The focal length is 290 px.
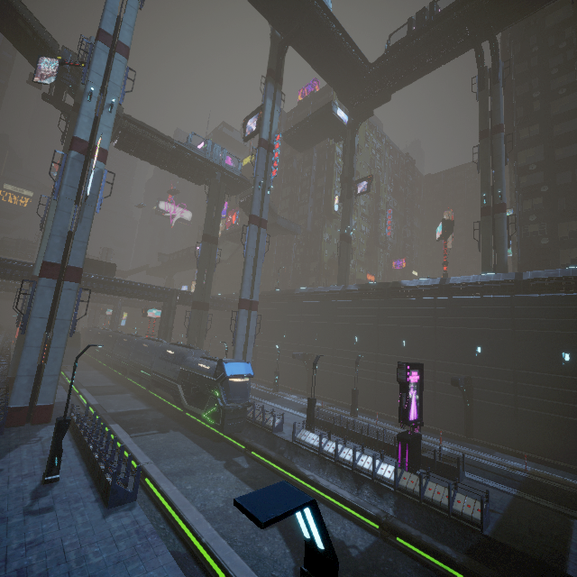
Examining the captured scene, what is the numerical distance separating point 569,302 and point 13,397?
3782 centimetres

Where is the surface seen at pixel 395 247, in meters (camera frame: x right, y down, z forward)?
(28.54, -10.96, 77.06)

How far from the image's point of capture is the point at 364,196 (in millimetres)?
69625

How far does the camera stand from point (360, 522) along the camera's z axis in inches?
505

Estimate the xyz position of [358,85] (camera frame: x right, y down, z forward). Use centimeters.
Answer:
(948, -2757, 3912)

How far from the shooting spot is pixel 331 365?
35625 millimetres

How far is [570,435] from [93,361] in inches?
2596

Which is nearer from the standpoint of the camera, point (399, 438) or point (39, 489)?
point (39, 489)

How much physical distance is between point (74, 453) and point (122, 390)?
20597mm

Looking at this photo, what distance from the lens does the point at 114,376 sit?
136 feet

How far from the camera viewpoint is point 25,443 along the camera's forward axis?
15.4 metres

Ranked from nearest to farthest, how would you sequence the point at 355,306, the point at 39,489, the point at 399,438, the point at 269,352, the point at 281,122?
the point at 39,489 < the point at 399,438 < the point at 355,306 < the point at 269,352 < the point at 281,122

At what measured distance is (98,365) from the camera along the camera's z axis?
49.6 m

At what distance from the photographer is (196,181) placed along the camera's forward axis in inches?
1667

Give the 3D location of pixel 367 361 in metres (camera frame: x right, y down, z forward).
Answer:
(8.79, 8.19, 32.16)

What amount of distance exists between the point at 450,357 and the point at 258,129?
104 feet

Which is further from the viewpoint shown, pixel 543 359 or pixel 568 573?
pixel 543 359

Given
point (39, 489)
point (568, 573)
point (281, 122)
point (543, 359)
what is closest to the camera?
point (568, 573)

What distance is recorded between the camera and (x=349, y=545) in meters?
11.5

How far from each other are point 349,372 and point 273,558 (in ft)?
79.7

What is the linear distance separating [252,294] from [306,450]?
15966mm

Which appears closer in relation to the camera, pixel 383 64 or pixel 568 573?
pixel 568 573

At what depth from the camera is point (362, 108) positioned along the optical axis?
139 feet
